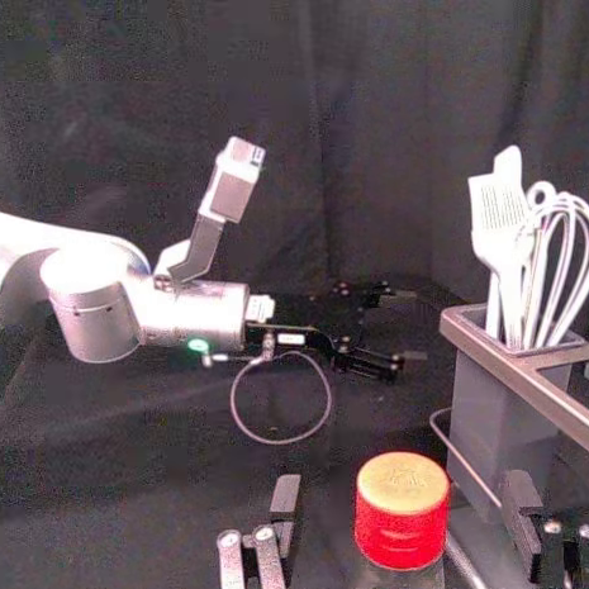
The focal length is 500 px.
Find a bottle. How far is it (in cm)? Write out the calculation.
Location: (400, 512)
Edge pixels: (355, 523), (445, 527)
Span in the image = sqrt((445 - 355)**2 + (527 - 523)**2) = 90 px
Actual span ~ 2.7 cm
Distance from the camera = focal length * actual span / span in the image = 500 * 2.7 / 90 = 15.0 cm
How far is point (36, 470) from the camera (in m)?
0.406
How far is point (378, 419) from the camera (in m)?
0.470
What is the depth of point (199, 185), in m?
0.766
